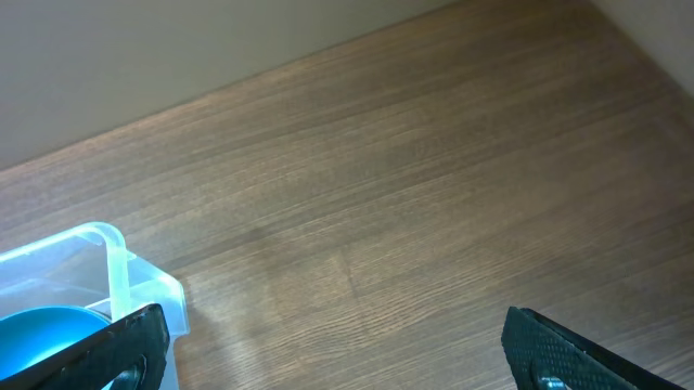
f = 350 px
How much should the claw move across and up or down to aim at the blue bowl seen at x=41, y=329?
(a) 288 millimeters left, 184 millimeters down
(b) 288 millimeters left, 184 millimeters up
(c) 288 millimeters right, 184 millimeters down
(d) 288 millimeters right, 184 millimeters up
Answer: a
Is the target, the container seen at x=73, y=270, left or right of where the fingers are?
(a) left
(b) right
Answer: a
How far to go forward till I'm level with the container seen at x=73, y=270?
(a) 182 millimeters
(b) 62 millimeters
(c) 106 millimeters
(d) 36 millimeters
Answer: a
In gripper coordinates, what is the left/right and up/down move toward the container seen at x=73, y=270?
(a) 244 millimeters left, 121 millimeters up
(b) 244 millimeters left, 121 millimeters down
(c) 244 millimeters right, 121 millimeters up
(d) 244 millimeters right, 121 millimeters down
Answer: b
